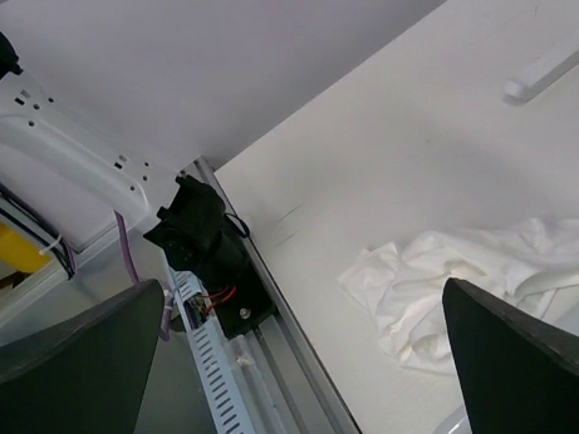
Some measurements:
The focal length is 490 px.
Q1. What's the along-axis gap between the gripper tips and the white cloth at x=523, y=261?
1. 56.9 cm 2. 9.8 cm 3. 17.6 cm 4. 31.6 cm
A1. 3

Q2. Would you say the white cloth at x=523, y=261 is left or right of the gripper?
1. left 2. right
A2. 2

